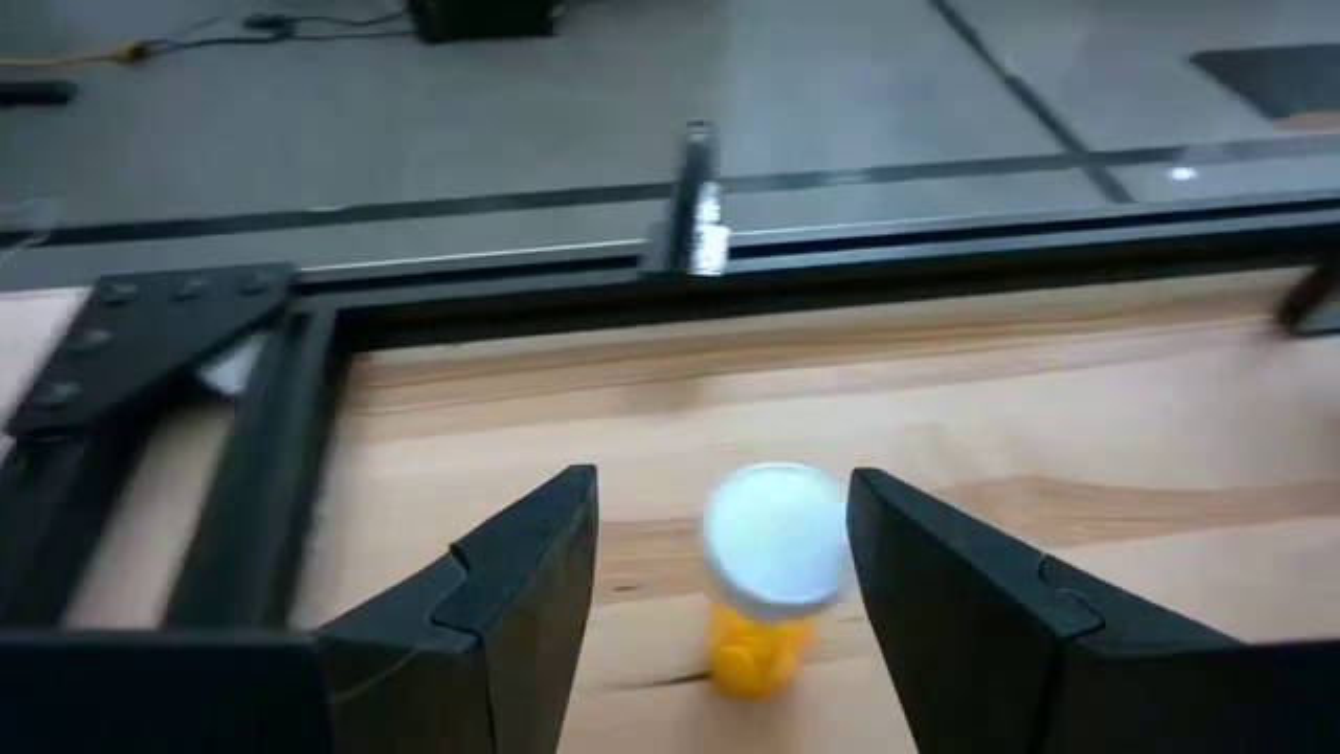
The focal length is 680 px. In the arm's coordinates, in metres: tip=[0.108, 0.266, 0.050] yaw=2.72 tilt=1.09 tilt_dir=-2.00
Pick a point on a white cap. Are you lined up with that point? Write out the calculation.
White cap: at (773, 570)
Where the gripper would land if lowered straight down: (735, 515)
Error right in the picture ≈ 0.006 m
Error up in the picture ≈ -0.011 m
Picture right, in the arm's axes = (cos(yaw), sin(yaw)) = (cos(2.72), sin(2.72)) = (-0.912, 0.409)
Picture up, in the arm's axes = (-sin(yaw), cos(yaw)) = (-0.409, -0.912)
Move = error right * picture right + error up * picture up = 0.006 * (-0.912, 0.409) + (-0.011) * (-0.409, -0.912) = (-0.001, 0.012) m
Goal = tip + move = (0.108, 0.266) + (-0.001, 0.012) = (0.107, 0.278) m
Distance to move = sqrt((-0.001)^2 + 0.012^2) = 0.012 m
Lined up (within 0.02 m)? 0.012 < 0.02, so yes
